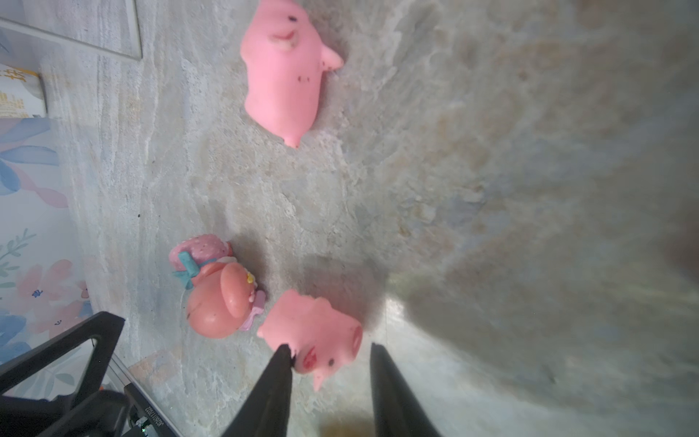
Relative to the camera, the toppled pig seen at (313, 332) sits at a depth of 104 mm.
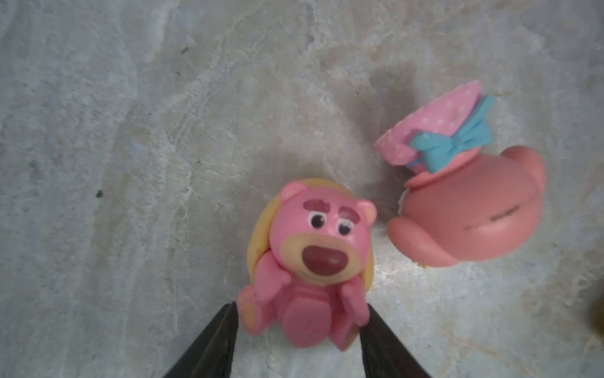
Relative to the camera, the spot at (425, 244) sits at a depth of 78 mm.
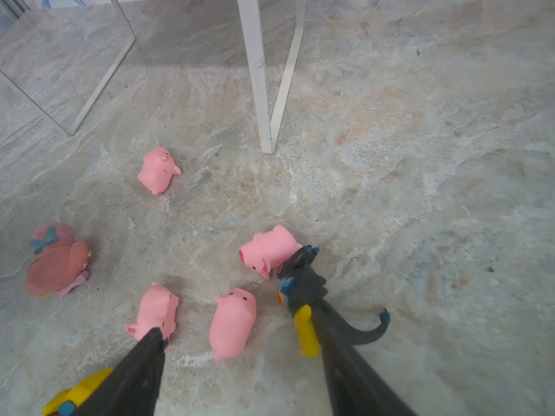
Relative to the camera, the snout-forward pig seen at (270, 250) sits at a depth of 184 mm.
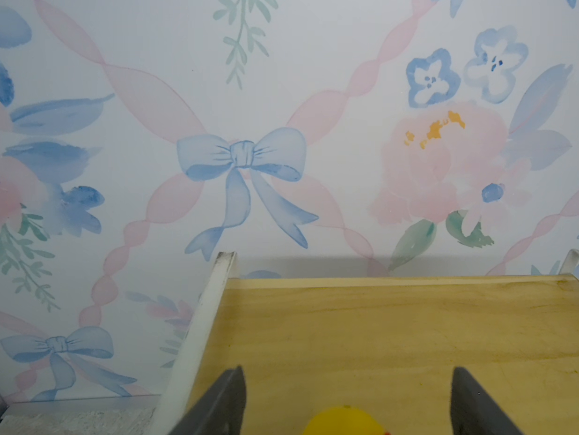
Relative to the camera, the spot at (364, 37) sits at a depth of 307 mm.
